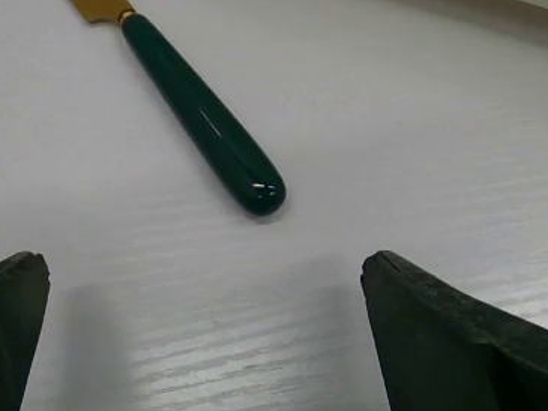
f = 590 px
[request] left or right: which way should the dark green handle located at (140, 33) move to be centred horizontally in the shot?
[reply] right
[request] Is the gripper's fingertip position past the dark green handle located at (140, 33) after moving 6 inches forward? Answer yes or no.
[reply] yes
